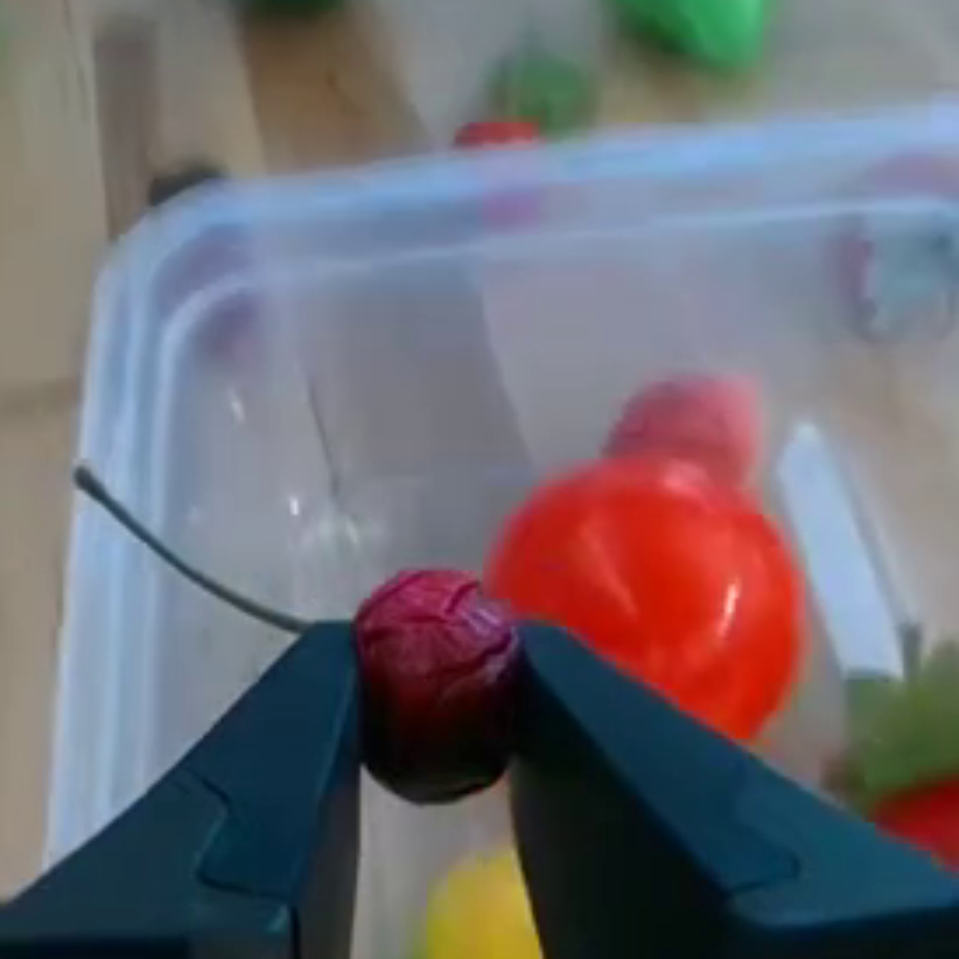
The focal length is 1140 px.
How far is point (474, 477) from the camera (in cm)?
24.7
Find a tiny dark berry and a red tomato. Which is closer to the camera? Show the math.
Tiny dark berry: at (435, 631), depth: about 9.8 cm
Red tomato: at (638, 554), depth: about 18.7 cm
Comparison: 9.8 < 18.7
Closer to the camera: tiny dark berry
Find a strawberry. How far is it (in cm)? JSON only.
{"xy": [950, 775], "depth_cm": 17.5}
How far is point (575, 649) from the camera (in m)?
0.10
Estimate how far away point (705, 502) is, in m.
0.19
